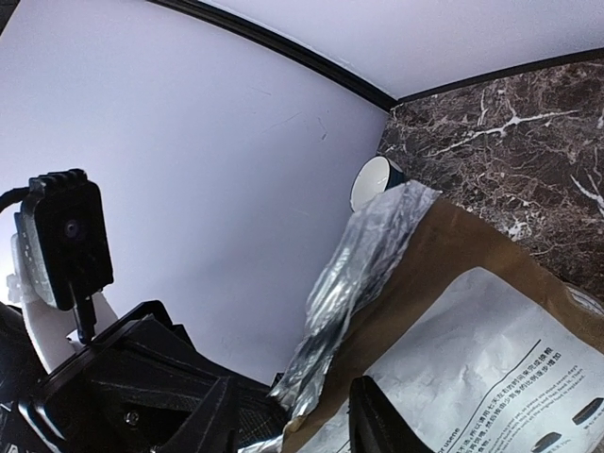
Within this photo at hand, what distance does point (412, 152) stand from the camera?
22.47 inches

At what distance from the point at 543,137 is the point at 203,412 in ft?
1.47

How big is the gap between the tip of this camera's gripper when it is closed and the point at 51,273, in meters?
0.10

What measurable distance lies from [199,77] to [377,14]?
37.3 centimetres

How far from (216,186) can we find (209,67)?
10.07 inches

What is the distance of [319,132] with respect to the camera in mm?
699

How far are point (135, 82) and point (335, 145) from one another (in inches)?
18.09

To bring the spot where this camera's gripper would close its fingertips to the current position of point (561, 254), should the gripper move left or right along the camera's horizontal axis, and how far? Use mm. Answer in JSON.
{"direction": "right", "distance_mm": 282}

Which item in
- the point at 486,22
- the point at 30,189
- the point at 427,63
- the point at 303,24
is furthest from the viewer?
the point at 303,24

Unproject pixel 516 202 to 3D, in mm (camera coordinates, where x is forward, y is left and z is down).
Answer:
(335, -277, -31)

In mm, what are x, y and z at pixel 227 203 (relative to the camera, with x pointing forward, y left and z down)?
(656, 135, -49)

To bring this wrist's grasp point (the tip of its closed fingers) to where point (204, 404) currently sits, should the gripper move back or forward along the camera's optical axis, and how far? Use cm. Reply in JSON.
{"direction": "back", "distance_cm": 2.0}

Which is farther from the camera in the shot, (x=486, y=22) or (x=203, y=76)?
(x=203, y=76)

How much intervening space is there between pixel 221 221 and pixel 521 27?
2.085ft

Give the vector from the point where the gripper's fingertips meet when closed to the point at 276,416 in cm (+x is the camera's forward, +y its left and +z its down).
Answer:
(0.4, 0.6, 1.3)

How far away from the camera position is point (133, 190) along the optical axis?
0.59 m

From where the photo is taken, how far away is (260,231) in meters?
0.68

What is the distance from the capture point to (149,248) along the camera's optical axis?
2.018 feet

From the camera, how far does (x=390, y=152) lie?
0.64 m

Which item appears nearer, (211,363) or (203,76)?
(211,363)

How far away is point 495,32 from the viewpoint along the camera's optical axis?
0.35 metres

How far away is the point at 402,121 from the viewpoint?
2.078 ft

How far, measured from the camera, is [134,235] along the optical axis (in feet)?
1.98

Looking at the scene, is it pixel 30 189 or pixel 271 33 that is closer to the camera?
pixel 30 189

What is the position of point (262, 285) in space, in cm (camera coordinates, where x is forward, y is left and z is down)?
(69.9, 6.7, 12.8)

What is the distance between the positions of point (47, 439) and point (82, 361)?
0.132 ft

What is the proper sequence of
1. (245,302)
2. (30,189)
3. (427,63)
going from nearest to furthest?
(30,189) → (427,63) → (245,302)
